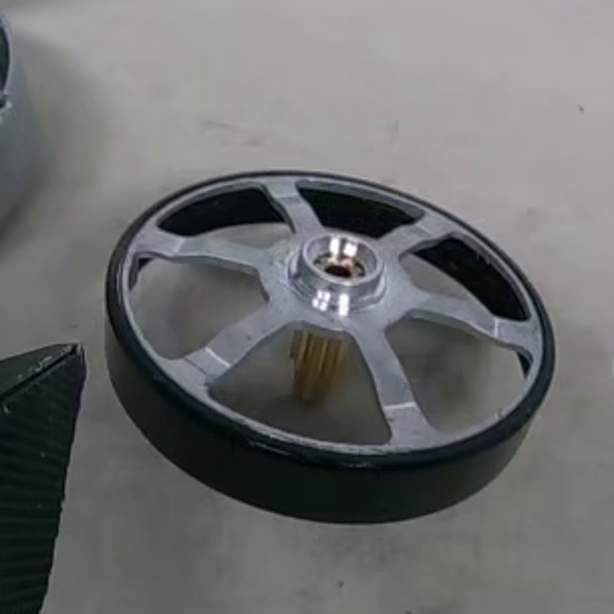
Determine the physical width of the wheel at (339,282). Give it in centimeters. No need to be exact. 8
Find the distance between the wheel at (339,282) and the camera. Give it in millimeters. 141
